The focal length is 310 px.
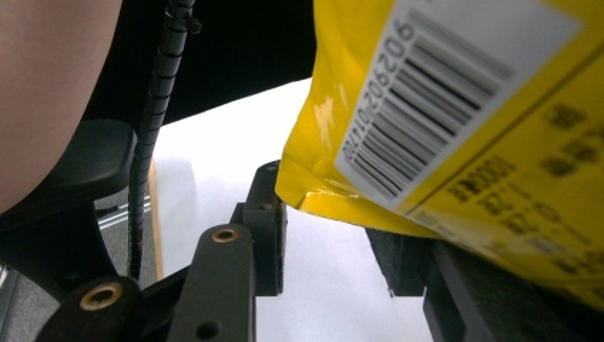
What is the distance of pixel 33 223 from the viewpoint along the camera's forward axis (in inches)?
9.34

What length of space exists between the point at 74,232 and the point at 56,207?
0.07 metres

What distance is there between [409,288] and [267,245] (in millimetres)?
39

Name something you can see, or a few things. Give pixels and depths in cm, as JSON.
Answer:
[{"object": "bag", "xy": [463, 107], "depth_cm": 4.1}]

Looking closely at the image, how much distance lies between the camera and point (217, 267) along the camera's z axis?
0.06 meters

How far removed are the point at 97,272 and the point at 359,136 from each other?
366 millimetres

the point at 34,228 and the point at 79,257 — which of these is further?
the point at 79,257

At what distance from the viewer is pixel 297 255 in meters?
0.23

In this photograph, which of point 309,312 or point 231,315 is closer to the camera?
point 231,315

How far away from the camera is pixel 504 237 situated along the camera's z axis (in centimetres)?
6.1

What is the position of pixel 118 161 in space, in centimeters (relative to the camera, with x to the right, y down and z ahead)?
(-14.1, -0.7, 23.8)

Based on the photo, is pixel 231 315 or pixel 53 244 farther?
pixel 53 244

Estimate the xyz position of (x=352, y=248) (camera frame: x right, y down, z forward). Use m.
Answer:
(0.037, 0.056, 0.222)

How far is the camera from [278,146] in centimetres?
30.7

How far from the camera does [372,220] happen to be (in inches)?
2.73

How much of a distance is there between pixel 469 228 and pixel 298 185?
0.04 metres

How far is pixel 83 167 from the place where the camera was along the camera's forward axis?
0.23 m

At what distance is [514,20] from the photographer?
0.04m
